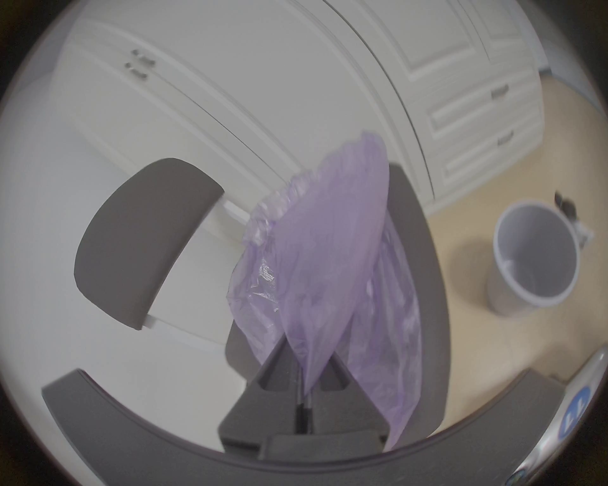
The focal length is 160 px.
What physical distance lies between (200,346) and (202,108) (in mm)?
565

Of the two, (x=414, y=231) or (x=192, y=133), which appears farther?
(x=192, y=133)

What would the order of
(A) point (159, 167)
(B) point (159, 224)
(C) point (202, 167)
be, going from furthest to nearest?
(C) point (202, 167), (A) point (159, 167), (B) point (159, 224)

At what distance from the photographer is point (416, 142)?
373 millimetres

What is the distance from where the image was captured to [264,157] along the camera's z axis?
0.427 meters

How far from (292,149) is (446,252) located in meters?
0.612

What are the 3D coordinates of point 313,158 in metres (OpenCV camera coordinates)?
(0.028, -0.242, 0.432)

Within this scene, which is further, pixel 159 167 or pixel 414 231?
pixel 159 167

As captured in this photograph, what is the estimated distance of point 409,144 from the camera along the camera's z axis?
38.0 cm

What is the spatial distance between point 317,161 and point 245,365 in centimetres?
50.7

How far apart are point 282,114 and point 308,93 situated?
0.269ft

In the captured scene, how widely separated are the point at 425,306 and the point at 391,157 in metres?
0.459

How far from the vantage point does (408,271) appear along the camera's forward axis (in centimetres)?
13.7

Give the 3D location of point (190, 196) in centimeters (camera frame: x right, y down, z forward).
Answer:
(-26.1, -10.9, 32.6)

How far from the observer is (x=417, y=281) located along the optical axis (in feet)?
0.425

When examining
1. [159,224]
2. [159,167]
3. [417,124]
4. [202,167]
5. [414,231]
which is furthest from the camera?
[202,167]

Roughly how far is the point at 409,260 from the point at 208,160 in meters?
0.548

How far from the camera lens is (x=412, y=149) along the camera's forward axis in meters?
0.390

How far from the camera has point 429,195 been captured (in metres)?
0.499

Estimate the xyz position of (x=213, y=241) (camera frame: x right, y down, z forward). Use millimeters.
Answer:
(-403, -8, 685)

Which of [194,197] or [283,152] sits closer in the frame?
[194,197]

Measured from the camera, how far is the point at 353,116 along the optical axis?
34.3cm

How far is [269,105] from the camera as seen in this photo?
324 mm
